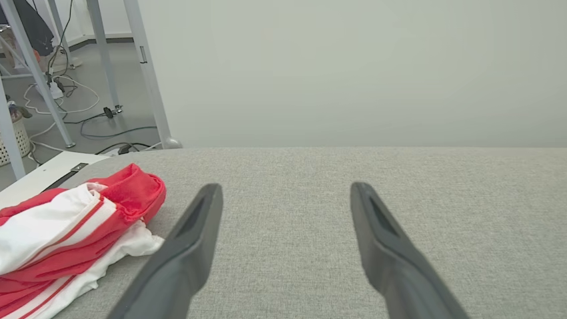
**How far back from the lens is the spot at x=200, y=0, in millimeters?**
590 mm.

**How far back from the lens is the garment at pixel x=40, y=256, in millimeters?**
236 mm.

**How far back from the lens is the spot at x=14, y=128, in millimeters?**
1145 mm.

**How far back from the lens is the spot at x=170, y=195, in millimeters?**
372 mm.

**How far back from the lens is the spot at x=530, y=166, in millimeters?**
412 mm.

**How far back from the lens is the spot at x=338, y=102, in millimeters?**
664 mm.

